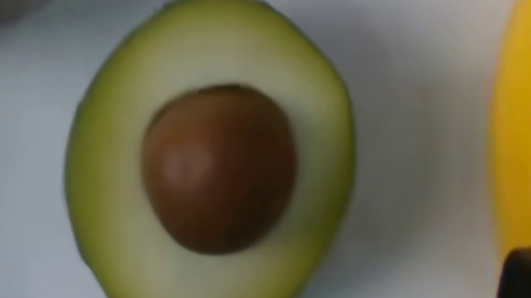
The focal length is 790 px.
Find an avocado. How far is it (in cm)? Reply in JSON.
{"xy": [215, 178], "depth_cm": 16.2}
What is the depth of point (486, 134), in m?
0.207
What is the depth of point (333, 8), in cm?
20.9
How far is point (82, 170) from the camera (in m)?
0.182
